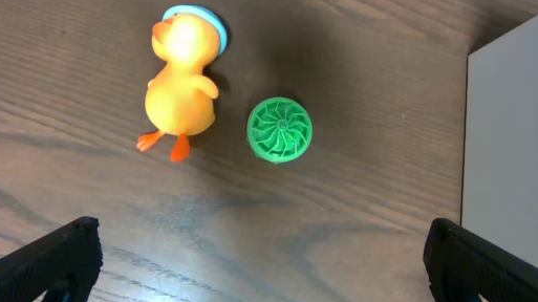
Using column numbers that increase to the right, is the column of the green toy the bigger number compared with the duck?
yes
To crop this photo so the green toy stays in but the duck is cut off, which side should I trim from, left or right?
left
